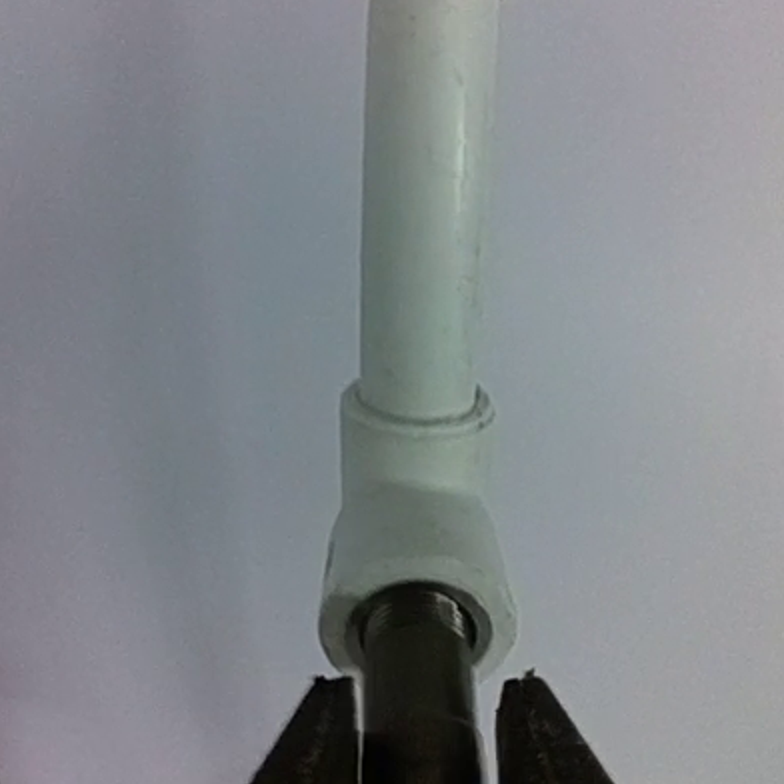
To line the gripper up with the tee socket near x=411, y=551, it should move 0.5 cm to the left and 0.5 cm up.
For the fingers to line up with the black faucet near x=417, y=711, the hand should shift 0.3 cm to the left.
